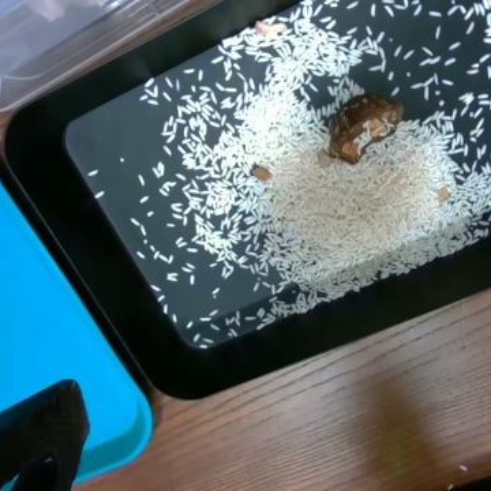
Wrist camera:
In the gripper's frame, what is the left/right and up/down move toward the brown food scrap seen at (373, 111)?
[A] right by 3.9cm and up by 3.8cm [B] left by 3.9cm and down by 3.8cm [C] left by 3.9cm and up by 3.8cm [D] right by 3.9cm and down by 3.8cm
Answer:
[A]
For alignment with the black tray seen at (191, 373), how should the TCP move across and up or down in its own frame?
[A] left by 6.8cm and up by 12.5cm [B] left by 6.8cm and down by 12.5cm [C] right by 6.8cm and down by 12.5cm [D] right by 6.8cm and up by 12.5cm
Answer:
[B]
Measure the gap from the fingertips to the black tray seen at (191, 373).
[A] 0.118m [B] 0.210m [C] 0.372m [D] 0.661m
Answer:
[B]
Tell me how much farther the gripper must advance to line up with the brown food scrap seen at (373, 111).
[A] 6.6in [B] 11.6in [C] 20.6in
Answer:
[A]
